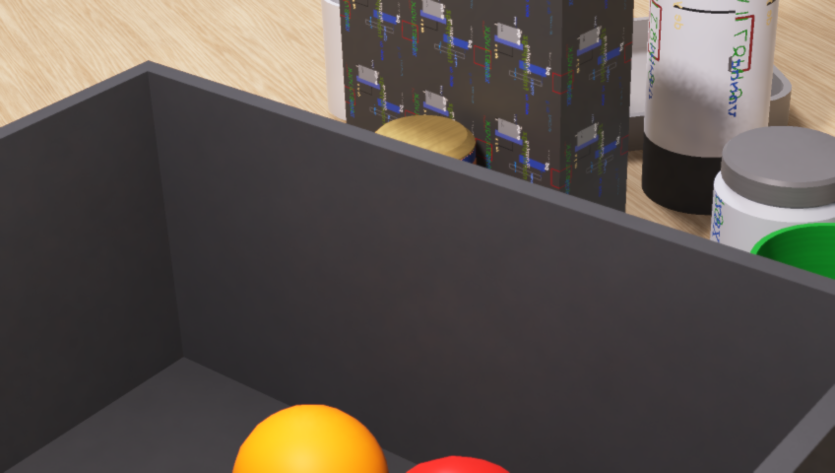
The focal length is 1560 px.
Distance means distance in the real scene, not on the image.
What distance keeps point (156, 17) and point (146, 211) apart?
0.53 metres

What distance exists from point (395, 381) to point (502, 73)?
6.20 inches

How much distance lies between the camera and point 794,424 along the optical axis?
600 mm

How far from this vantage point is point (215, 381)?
82.0 cm

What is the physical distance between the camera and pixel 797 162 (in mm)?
792

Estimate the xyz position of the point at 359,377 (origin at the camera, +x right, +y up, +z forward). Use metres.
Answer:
(-0.028, -0.068, 0.754)

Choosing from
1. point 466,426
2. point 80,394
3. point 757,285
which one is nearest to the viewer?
point 757,285

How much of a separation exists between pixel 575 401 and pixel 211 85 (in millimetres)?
230

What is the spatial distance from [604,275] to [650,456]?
0.08m

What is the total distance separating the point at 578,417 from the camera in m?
0.67

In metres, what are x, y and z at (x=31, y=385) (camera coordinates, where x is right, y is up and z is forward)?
(-0.187, -0.072, 0.757)

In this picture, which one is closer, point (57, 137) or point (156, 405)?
point (57, 137)

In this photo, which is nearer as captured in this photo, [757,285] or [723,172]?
[757,285]

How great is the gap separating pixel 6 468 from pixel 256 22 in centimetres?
58.4

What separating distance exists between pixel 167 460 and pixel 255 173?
0.15 metres

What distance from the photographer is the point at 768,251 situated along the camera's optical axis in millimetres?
735

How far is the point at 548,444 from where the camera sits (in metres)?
0.69

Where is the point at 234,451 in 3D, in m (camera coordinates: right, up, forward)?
(-0.090, -0.106, 0.767)

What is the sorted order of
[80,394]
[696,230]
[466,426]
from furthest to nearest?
[696,230] > [80,394] > [466,426]

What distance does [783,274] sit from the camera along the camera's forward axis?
0.58m

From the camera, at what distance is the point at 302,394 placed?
789 mm

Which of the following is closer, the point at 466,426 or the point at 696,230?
the point at 466,426

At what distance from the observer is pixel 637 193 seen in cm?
99.2
